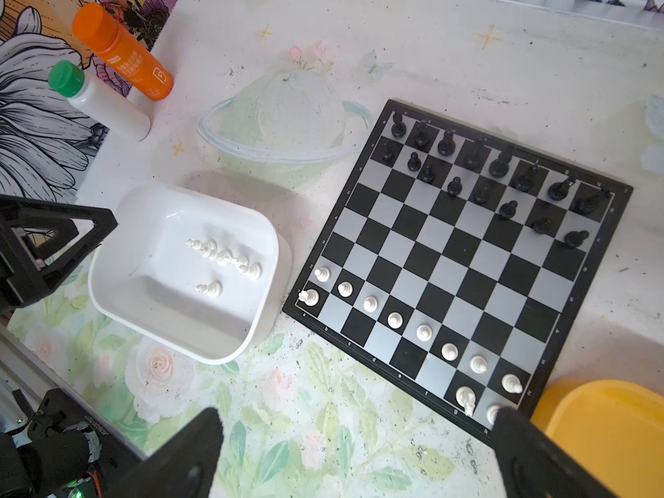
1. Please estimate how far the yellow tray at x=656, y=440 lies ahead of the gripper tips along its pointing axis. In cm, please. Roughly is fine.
10 cm
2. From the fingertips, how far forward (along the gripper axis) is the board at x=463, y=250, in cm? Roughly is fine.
22 cm
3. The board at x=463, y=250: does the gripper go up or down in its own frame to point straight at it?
down
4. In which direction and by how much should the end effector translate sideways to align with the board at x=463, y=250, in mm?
120 mm right
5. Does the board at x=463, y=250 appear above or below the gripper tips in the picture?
above
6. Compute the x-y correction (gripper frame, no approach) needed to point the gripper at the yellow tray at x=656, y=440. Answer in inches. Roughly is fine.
11 in right, 7 in down
